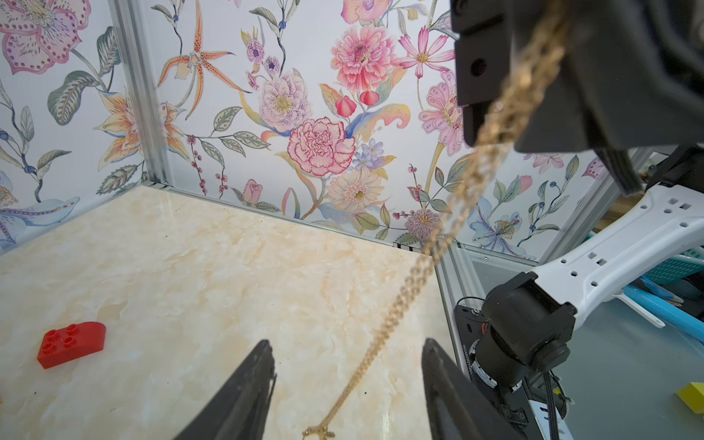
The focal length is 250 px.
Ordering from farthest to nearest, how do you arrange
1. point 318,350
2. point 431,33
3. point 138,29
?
point 138,29 → point 431,33 → point 318,350

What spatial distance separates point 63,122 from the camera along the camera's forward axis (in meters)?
0.447

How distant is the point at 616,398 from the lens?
0.369 meters

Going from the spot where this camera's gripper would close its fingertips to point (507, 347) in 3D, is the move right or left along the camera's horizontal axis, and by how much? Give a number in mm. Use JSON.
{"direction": "right", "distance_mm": 209}

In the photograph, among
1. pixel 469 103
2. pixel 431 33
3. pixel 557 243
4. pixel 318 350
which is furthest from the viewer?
pixel 557 243

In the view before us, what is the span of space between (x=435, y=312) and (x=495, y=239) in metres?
0.304

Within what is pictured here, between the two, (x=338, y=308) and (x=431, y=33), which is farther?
(x=431, y=33)

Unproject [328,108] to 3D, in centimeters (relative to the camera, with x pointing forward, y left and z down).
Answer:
(53.7, 4.4, -21.5)

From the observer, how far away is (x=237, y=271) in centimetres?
43.2

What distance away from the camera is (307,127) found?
0.561 meters

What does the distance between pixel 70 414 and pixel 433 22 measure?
27.54 inches

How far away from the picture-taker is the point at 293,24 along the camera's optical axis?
0.475 m

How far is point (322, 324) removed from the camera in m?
0.380

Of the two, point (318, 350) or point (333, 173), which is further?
point (333, 173)

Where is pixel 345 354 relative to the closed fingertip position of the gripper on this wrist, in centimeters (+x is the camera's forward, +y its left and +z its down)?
(25.3, 0.4, 13.5)

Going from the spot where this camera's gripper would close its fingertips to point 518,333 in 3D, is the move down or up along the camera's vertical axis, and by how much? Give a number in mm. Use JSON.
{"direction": "down", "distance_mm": 79}

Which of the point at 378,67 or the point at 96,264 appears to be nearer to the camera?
the point at 96,264

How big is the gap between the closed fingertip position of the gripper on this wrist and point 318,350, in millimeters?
285

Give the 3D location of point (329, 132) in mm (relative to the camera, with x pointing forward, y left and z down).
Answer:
(559, 44, -174)

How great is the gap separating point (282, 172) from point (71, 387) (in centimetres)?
46.8

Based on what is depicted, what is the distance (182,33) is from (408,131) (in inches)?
20.00

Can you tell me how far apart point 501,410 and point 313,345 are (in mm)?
255

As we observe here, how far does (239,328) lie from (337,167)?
1.239 feet

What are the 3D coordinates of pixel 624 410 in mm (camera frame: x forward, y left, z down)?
(355, -398, 266)

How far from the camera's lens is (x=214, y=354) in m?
0.316

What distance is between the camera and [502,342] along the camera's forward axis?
32.8cm

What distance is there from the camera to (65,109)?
444 millimetres
